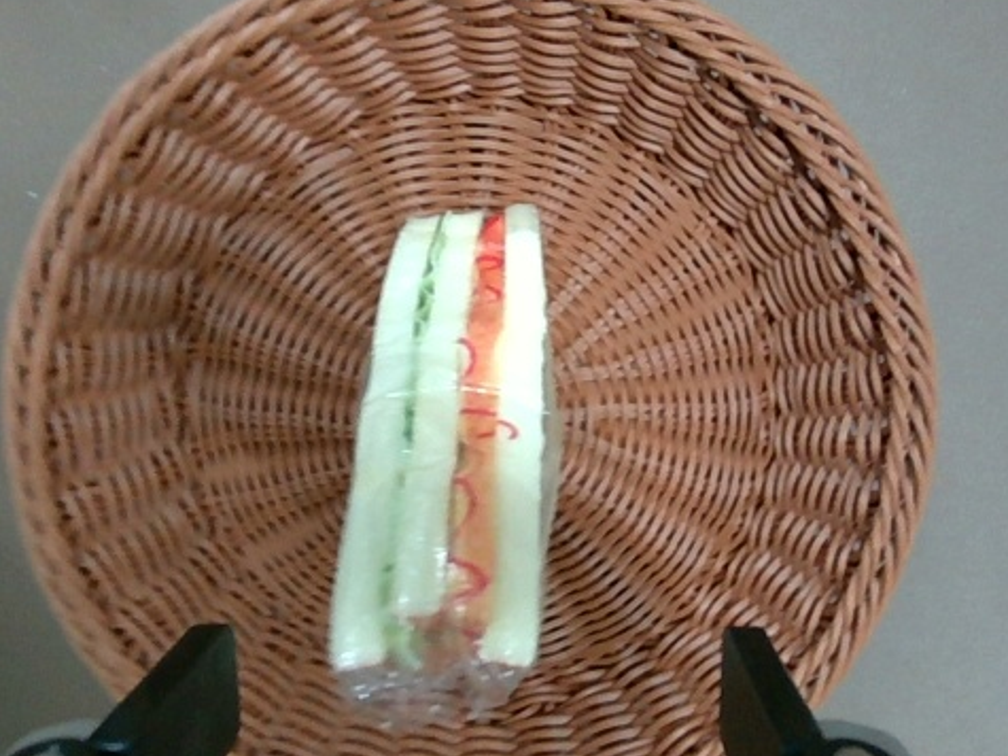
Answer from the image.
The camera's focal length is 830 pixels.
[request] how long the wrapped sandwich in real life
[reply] around 146 millimeters
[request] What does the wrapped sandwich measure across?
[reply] around 53 millimeters
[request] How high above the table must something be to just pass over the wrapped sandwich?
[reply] around 134 millimeters
